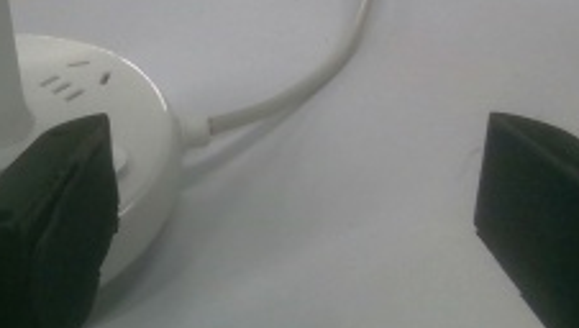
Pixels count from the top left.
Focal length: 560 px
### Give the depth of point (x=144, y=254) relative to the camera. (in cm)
approx. 17.8 cm

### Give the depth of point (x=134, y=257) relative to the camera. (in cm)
approx. 16.4 cm

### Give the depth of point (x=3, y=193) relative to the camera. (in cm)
approx. 7.1 cm

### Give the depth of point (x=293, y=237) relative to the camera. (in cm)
approx. 19.5 cm

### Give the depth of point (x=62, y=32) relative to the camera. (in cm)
approx. 25.8 cm

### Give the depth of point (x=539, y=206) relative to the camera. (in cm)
approx. 8.8 cm

